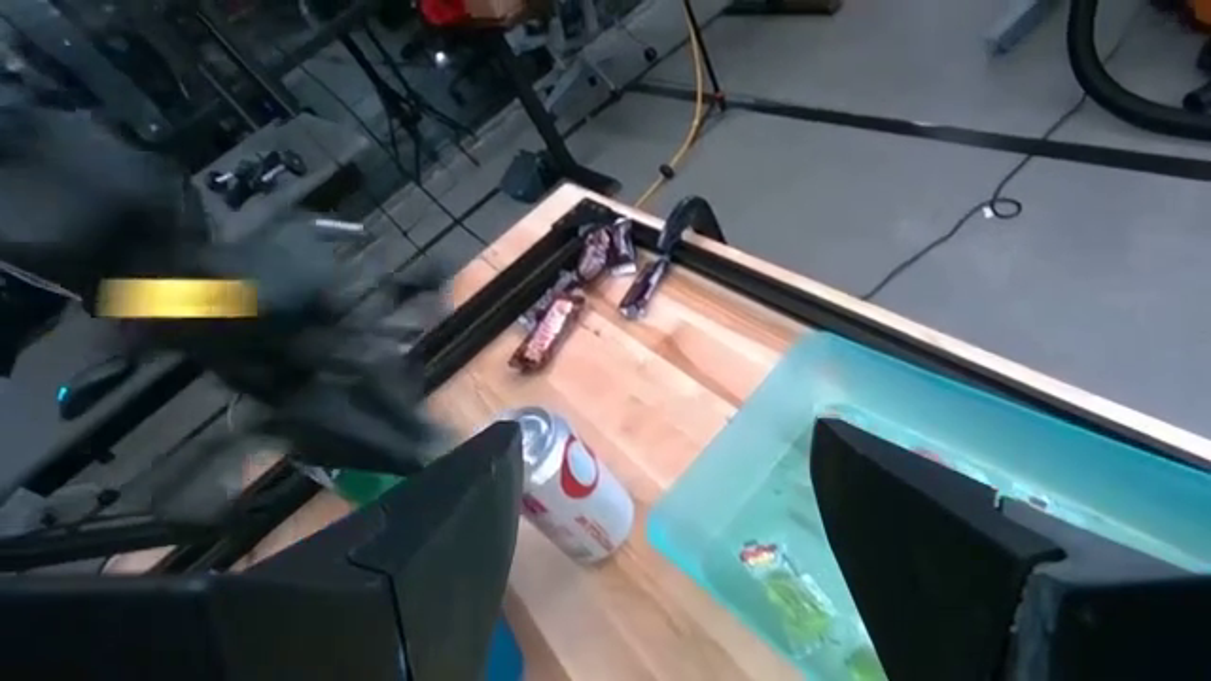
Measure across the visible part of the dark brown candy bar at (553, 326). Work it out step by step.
Real span ≈ 10.7 cm
Endpoints: (521, 371), (578, 293)
Span in the image = sqrt((578 - 521)^2 + (371 - 293)^2) = 97 px
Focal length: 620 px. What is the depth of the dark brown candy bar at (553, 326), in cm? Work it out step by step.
Depth = focal length * real span / span in the image = 620 * 10.7 / 97 = 68.4 cm
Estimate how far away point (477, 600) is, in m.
0.082
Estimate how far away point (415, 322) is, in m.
0.335
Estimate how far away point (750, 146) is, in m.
2.433
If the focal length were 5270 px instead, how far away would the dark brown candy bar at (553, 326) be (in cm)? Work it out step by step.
Depth = focal length * real span / span in the image = 5270 * 10.7 / 97 = 581.3 cm
